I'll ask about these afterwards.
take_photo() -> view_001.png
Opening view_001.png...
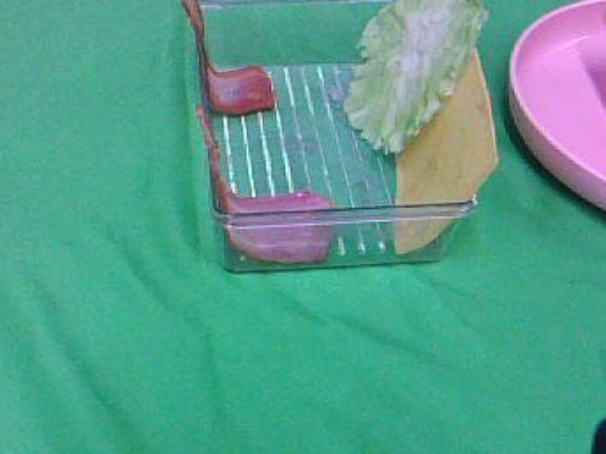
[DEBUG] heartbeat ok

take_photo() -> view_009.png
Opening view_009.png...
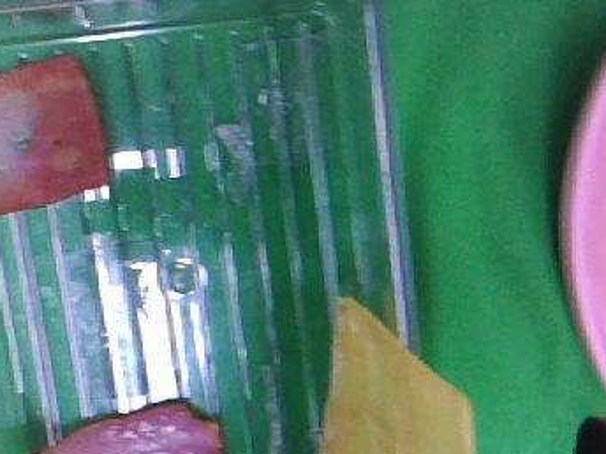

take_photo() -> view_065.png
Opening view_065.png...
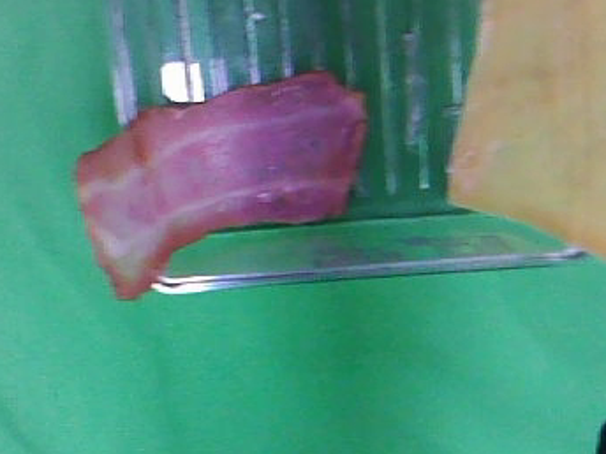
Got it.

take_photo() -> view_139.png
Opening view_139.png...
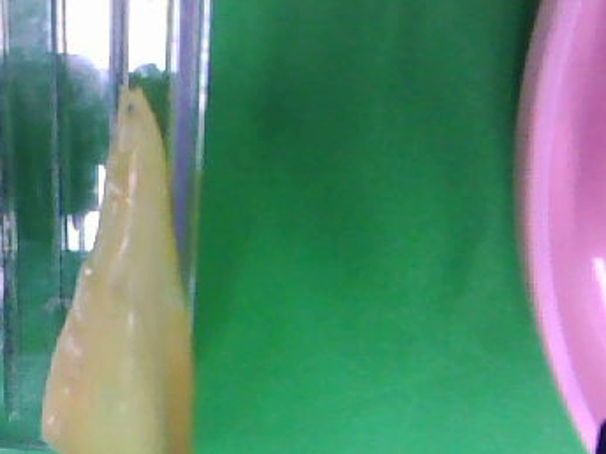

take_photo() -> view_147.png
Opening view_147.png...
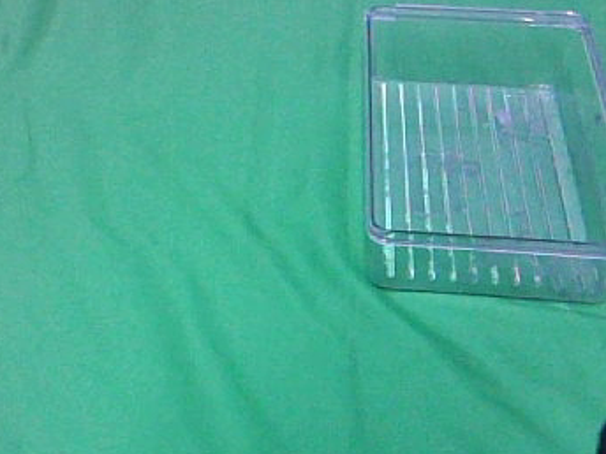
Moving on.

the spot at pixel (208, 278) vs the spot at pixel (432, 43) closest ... spot at pixel (208, 278)
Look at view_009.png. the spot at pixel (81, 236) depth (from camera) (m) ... 0.278
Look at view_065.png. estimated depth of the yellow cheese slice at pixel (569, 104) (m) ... 0.254
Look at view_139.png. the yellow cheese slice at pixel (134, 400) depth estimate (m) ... 0.150
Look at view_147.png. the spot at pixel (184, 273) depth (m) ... 0.454
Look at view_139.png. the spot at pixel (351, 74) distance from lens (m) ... 0.164
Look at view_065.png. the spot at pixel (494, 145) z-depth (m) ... 0.287
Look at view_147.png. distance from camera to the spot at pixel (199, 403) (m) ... 0.403
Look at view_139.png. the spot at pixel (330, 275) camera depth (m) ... 0.178
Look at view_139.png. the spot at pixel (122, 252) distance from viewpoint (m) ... 0.161
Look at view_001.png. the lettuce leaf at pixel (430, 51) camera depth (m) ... 0.501
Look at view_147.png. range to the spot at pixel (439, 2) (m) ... 0.632
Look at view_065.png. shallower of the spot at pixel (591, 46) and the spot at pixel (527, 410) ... spot at pixel (591, 46)
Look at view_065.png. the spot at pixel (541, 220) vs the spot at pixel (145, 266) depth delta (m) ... 0.038
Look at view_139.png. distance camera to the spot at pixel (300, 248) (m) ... 0.175
